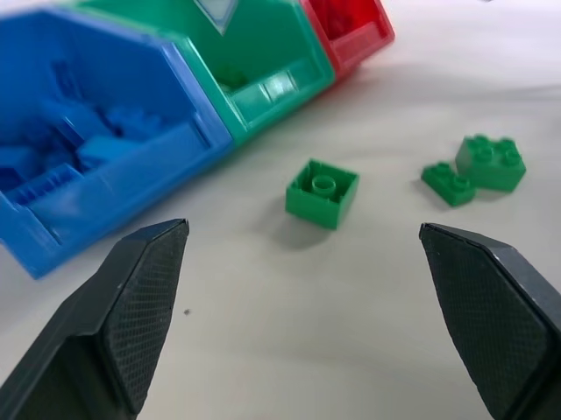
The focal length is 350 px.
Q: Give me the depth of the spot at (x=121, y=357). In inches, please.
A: 2.4 in
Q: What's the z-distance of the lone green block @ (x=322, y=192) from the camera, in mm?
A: 186 mm
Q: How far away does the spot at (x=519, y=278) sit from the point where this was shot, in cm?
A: 6.6 cm
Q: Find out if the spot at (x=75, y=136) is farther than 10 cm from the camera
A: Yes
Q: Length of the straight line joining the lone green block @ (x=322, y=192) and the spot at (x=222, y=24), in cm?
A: 19.5 cm
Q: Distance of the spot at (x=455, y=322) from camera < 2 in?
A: No
